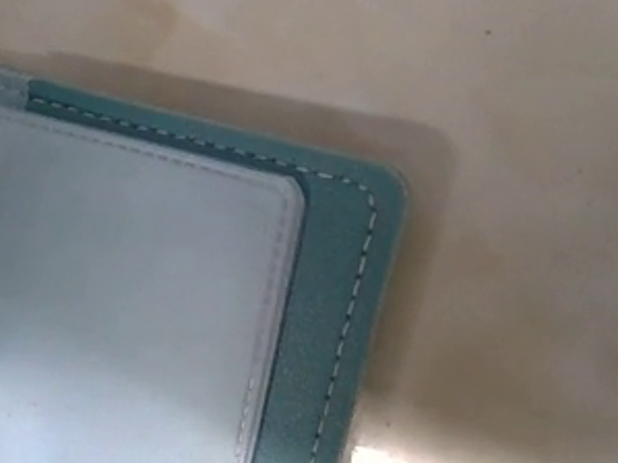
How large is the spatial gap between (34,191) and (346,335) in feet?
0.170

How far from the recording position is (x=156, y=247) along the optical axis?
117 mm

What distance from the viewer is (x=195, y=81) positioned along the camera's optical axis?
0.384ft

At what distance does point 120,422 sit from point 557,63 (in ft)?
0.262

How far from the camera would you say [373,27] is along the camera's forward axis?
110 millimetres

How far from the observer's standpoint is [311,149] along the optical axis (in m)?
0.112

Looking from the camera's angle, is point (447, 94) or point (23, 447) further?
point (23, 447)

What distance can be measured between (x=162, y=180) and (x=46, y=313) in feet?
0.096

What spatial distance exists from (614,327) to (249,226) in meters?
0.049

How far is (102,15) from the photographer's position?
4.68 inches

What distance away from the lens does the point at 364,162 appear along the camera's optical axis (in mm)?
111

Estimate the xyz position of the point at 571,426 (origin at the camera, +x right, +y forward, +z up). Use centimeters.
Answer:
(3.5, 11.2, -2.6)

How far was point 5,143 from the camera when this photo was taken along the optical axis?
4.77 inches

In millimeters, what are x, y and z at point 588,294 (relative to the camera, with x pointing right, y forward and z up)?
(36, 109, -8)

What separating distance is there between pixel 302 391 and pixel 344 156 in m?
0.033

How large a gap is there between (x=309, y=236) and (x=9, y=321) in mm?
52

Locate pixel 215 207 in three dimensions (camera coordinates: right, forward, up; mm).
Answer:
(-13, 113, 3)

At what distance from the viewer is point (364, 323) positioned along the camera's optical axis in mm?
112

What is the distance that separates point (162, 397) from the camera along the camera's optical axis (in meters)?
0.120
